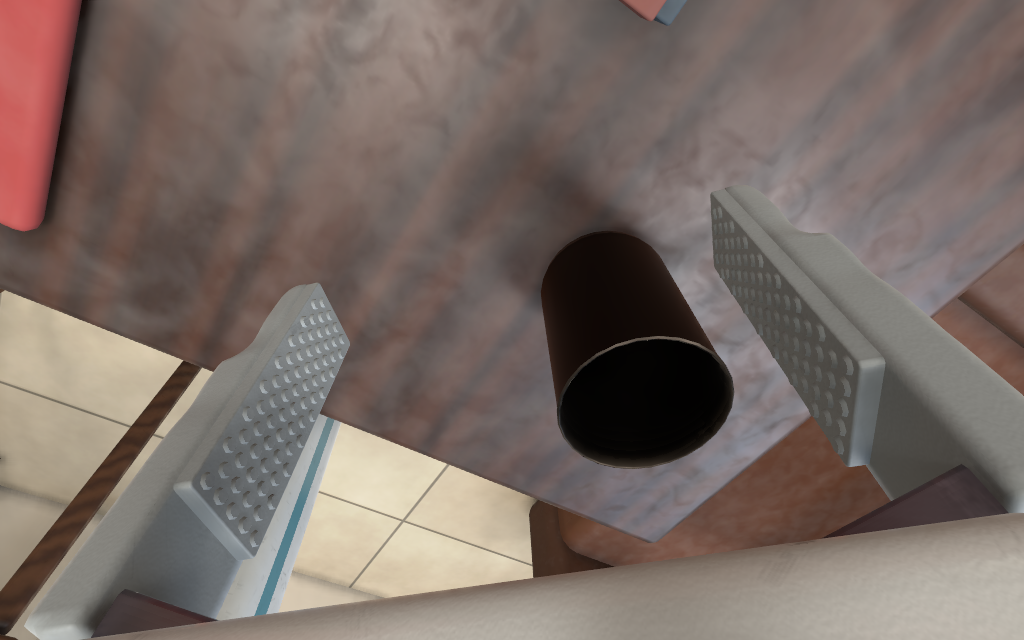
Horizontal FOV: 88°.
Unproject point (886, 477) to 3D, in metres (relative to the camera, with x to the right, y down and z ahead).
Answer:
(0.056, 0.024, 0.080)

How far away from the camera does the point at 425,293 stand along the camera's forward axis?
414 millimetres

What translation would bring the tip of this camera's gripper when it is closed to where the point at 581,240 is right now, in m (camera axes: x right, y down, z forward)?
(0.049, -0.044, 0.233)

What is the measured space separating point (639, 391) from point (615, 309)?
99 millimetres

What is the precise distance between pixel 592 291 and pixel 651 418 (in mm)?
96

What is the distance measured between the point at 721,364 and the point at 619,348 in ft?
0.457

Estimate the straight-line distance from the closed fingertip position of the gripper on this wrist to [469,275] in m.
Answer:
0.263

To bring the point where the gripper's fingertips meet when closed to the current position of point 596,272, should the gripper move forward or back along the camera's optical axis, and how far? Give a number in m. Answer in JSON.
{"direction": "forward", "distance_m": 0.191}

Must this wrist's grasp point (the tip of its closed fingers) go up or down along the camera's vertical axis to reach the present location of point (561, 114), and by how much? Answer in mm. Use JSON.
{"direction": "up", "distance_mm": 120}

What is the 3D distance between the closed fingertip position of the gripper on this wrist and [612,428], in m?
0.227

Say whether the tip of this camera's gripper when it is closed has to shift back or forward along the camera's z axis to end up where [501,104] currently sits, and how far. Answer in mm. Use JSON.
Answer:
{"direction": "forward", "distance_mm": 194}

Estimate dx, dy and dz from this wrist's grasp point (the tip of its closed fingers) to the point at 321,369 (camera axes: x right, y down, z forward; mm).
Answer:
(-50, 25, -7)

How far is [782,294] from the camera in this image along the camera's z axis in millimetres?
98

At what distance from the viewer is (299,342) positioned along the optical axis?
13.1 cm

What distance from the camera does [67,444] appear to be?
154.9 centimetres

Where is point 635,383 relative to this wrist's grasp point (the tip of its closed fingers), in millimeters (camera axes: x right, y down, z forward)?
(87, 57, 235)

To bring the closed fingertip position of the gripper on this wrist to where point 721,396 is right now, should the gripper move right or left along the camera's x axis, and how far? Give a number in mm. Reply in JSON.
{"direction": "right", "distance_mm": 119}

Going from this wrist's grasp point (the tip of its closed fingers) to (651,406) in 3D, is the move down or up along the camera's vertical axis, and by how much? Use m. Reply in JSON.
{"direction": "down", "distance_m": 0.070}

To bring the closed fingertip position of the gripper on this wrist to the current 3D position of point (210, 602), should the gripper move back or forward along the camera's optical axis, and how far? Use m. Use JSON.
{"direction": "back", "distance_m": 0.053}

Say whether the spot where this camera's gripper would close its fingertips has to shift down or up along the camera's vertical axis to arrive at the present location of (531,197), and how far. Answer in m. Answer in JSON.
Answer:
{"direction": "up", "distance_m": 0.073}
